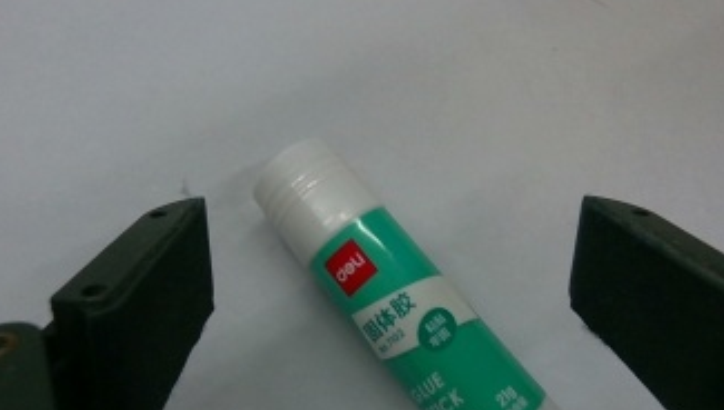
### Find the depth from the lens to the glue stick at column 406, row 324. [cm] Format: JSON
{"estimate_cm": 10.9}

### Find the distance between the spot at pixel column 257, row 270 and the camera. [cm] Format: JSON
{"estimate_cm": 13.7}

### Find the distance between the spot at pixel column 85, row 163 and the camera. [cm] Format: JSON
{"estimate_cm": 14.7}

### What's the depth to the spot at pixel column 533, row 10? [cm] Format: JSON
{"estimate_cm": 18.0}

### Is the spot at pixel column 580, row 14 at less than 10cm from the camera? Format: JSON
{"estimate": false}

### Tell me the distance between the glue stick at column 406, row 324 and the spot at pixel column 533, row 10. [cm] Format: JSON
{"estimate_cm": 13.4}

